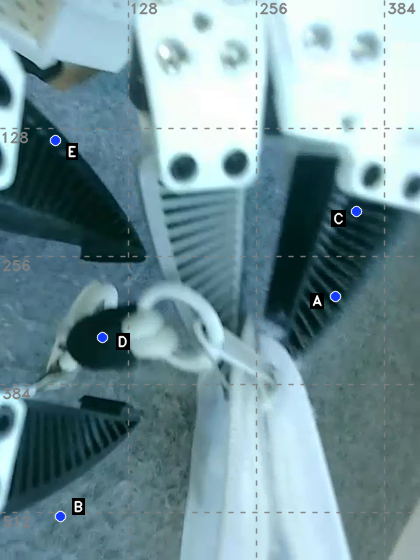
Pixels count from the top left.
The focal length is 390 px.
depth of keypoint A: 3.9 inches
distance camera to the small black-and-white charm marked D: 3.8 inches
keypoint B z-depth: 8.8 inches
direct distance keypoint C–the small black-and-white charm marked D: 2.6 inches
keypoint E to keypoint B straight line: 8.6 inches
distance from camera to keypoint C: 3.5 inches
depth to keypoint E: 3.4 inches
